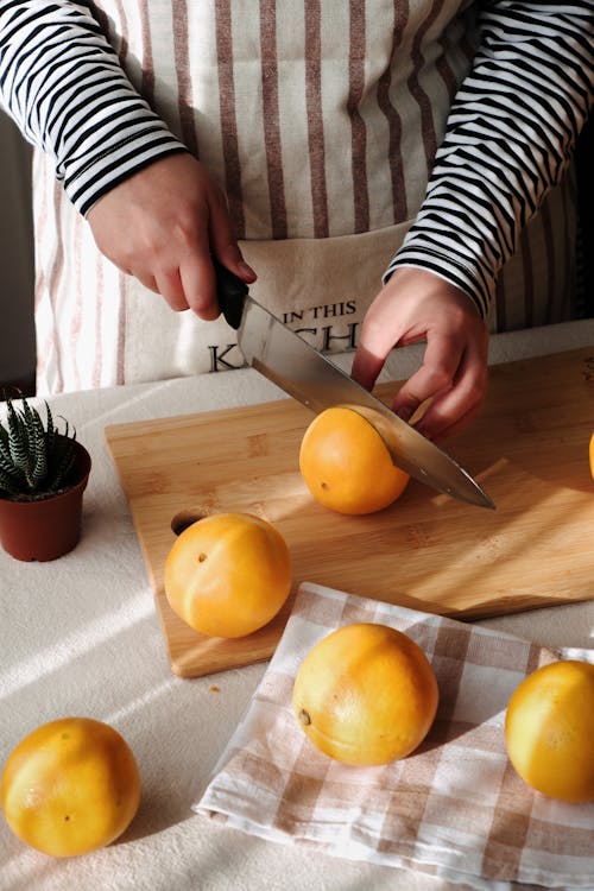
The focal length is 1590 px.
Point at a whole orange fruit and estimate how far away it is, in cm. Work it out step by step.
Location: (366, 695)
Edge pixels: (294, 686), (436, 705)
Apparent size = √((436 - 294)² + (705 - 686)²) = 143 px
Physical size ≈ 8.5 cm
Distance = focal length × physical size / apparent size = 1590 × 8.5 / 143 = 94.5 cm
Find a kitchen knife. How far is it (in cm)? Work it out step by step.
Location: (334, 389)
Edge pixels: (213, 263), (491, 507)
Apparent size = √((491 - 213)² + (507 - 263)²) = 370 px
Physical size ≈ 26.8 cm
Distance = focal length × physical size / apparent size = 1590 × 26.8 / 370 = 115.2 cm
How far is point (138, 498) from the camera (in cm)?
115.2
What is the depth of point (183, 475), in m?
1.176
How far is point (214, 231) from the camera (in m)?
1.168
